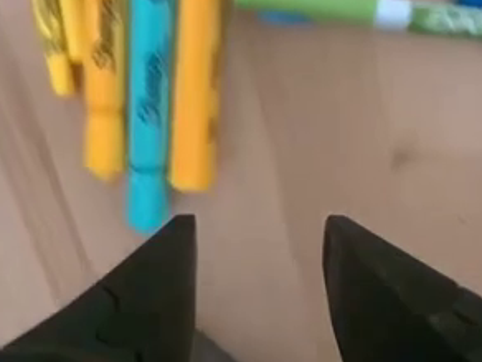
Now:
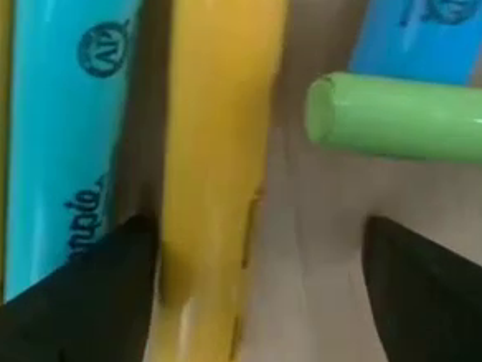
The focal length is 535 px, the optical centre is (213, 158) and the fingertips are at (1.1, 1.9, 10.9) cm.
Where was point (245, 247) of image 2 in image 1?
[213, 77]
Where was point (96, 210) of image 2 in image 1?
[162, 68]
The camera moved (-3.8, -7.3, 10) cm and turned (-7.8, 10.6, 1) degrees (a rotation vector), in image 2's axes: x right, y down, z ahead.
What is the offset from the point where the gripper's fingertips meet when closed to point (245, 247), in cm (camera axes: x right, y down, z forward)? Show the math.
Same point in image 1: (213, 77)
Lens distortion: small
Corrected for the turn = (213, 77) rotated by (7.8, -10.6, -1) degrees = (109, -1)
Shift in y = -1 - 247 = -248 px
Pixels from centre = -1 - 158 = -159 px
Depth = (focal length * move down - pixels from centre * move ahead) / shift = (535 * (-7.3) - (-159) * 10) / (-248) = (-3905.5 - (-1590)) / (-248) = -2315.5 / (-248) = 9.3 cm
Right of the camera = (x - centre x) * depth / focal length = (245 - 213) * 9.3 / 535 = 0.6 cm
Down from the camera = (y - centre y) * depth / focal length = (247 - 158) * 9.3 / 535 = 1.5 cm
From the fingertips = (right, down, depth) - fingertips = (0.6, 1.5, 9.3) - (1.1, 1.9, 10.9) = (-0.5, -0.4, -1.6) cm
Would the fingertips close on that exact spot? yes
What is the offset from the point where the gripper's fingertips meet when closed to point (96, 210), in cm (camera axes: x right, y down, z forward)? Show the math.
Same point in image 1: (162, 68)
Lens distortion: small
Corrected for the turn = (162, 68) rotated by (7.8, -10.6, -1) degrees = (53, -12)
Shift in y = -12 - 210 = -222 px
Pixels from centre = -12 - 158 = -170 px
Depth = (focal length * move down - pixels from centre * move ahead) / shift = (535 * (-7.3) - (-170) * 10) / (-222) = (-3905.5 - (-1700)) / (-222) = -2205.5 / (-222) = 9.9 cm
Right of the camera = (x - centre x) * depth / focal length = (96 - 213) * 9.9 / 535 = -2.2 cm
Down from the camera = (y - centre y) * depth / focal length = (210 - 158) * 9.9 / 535 = 1.0 cm
From the fingertips = (right, down, depth) - fingertips = (-2.2, 1.0, 9.9) - (1.1, 1.9, 10.9) = (-3.3, -0.9, -1.0) cm
Would the fingertips close on that exact spot? maybe
